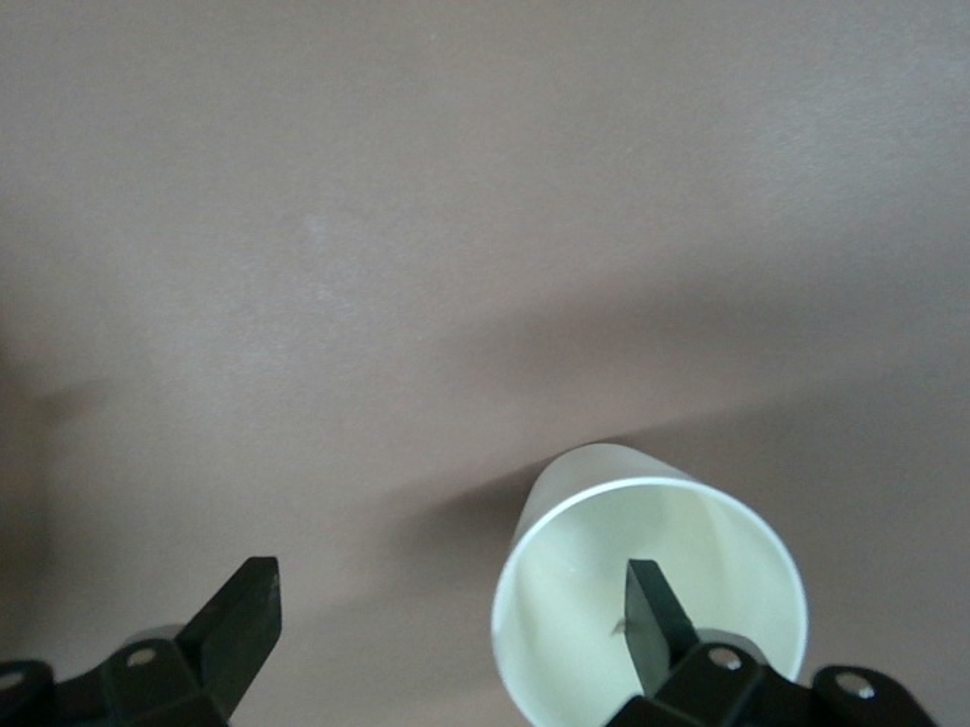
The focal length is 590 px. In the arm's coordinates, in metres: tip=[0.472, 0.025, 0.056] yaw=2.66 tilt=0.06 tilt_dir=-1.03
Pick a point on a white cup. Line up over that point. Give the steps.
White cup: at (608, 506)
Spot straight below the gripper: (471, 520)
Error right in the picture ~ 0.053 m
Error up in the picture ~ 0.005 m
Picture right, in the arm's axes = (cos(yaw), sin(yaw)) = (cos(2.66), sin(2.66)) = (-0.886, 0.463)
Picture up, in the arm's axes = (-sin(yaw), cos(yaw)) = (-0.463, -0.886)
Move = error right * picture right + error up * picture up = 0.053 * (-0.886, 0.463) + 0.005 * (-0.463, -0.886) = (-0.049, 0.020) m
Target = tip + move = (0.472, 0.025) + (-0.049, 0.020) = (0.423, 0.045) m
Length of the move = sqrt((-0.049)**2 + 0.020**2) = 0.053 m
Lined up to begin with (within 0.02 m)? 0.053 >= 0.02, so no
